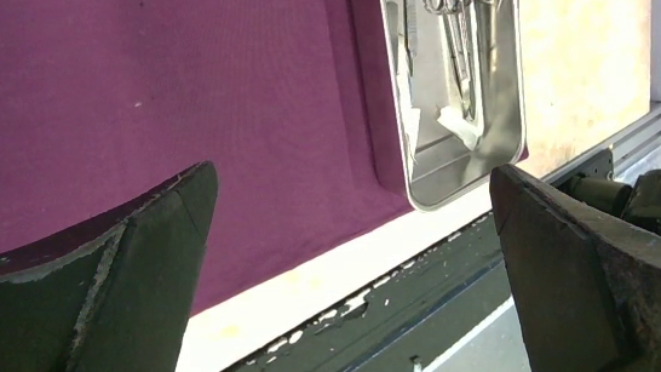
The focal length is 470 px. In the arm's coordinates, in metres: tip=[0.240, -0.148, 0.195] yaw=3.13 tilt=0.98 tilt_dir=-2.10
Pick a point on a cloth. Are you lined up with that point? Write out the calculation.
Cloth: pixel (155, 18)
Going straight down, the gripper lands at: (186, 131)
Offset right in the picture ≈ -0.018 m
Offset up in the picture ≈ 0.069 m
Picture right, in the arm's axes = (cos(yaw), sin(yaw)) = (cos(3.13), sin(3.13)) = (-1.000, 0.012)
Picture up, in the arm's axes = (-sin(yaw), cos(yaw)) = (-0.012, -1.000)
Move = offset right × picture right + offset up × picture up = -0.018 × (-1.000, 0.012) + 0.069 × (-0.012, -1.000) = (0.017, -0.069) m
Target = tip + move = (0.240, -0.148) + (0.017, -0.069) = (0.257, -0.217) m
Distance to move = √(0.017² + (-0.069)²) = 0.071 m
Lined up (within 0.02 m)? 0.071 ≥ 0.02, so no
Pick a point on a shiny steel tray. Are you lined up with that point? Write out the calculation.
Shiny steel tray: pixel (440, 53)
Going straight down, the gripper lands at: (186, 131)
Offset right in the picture ≈ 0.227 m
Offset up in the picture ≈ 0.055 m
Picture right, in the arm's axes = (cos(yaw), sin(yaw)) = (cos(3.13), sin(3.13)) = (-1.000, 0.012)
Picture up, in the arm's axes = (-sin(yaw), cos(yaw)) = (-0.012, -1.000)
Move = offset right × picture right + offset up × picture up = 0.227 × (-1.000, 0.012) + 0.055 × (-0.012, -1.000) = (-0.228, -0.052) m
Target = tip + move = (0.240, -0.148) + (-0.228, -0.052) = (0.012, -0.200) m
Distance to move = √((-0.228)² + (-0.052)²) = 0.234 m
Lined up (within 0.02 m)? 0.234 ≥ 0.02, so no
